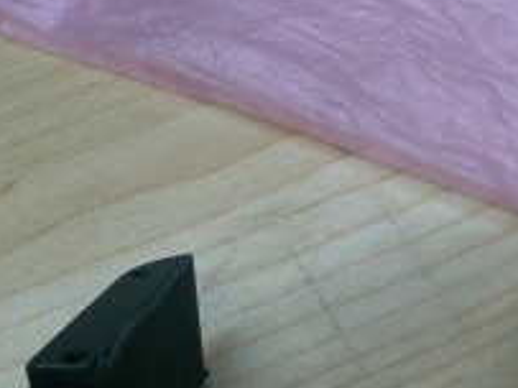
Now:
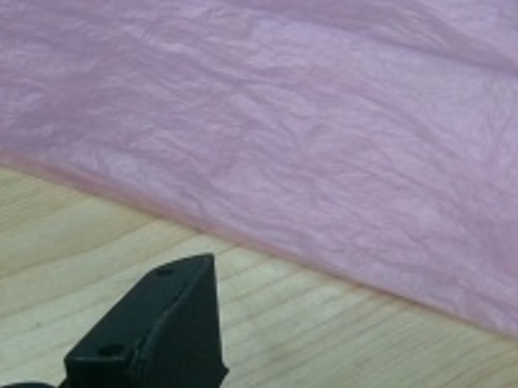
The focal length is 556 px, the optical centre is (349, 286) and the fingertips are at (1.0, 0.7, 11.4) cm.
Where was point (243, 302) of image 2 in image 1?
[412, 250]
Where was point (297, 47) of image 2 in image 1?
out of view
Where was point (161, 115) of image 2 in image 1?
out of view
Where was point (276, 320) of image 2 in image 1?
[459, 275]
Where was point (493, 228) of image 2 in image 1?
out of view
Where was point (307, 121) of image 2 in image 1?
[478, 9]
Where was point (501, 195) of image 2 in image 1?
out of view
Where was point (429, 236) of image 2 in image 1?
out of view
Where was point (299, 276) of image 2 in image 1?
[488, 217]
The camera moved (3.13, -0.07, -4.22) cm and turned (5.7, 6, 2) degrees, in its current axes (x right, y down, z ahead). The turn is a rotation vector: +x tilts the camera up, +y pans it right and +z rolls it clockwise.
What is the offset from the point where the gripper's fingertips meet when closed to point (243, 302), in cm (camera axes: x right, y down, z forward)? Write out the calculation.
In image 1: (412, 250)
Lens distortion: small
Corrected for the turn = (412, 250) rotated by (-5.7, -6, -2) degrees = (353, 304)
Parallax in x = 353 - 243 = 110 px
Pixels from centre = 353 - 349 = 4 px
Depth = (focal length × move right - pixels from centre × move ahead) / parallax = (556 × 3.13 - 4 × (-4.22)) / 110 = (1740.28 - (-16.88)) / 110 = 1757.16 / 110 = 16.0 cm
Right of the camera = (x - centre x) × depth / focal length = (243 - 349) × 16.0 / 556 = -3.1 cm
Down from the camera = (y - centre y) × depth / focal length = (302 - 286) × 16.0 / 556 = 0.5 cm
Offset = (right, down, depth) - fingertips = (-3.1, 0.5, 16.0) - (1.0, 0.7, 11.4) = (-4.1, -0.2, 4.6) cm
Between the fingers? no
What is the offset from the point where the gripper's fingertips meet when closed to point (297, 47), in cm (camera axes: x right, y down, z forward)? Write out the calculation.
In image 1: out of view, so can't triangulate
Depth by eye ≈ 22.1 cm
Right of the camera = (x - centre x) × depth / focal length = (297 - 349) × 22.1 / 556 = -2.1 cm
Down from the camera = (y - centre y) × depth / focal length = (47 - 286) × 22.1 / 556 = -9.5 cm
Offset = (right, down, depth) - fingertips = (-2.1, -9.5, 22.1) - (1.0, 0.7, 11.4) = (-3.1, -10.2, 10.7) cm
Between the fingers? no
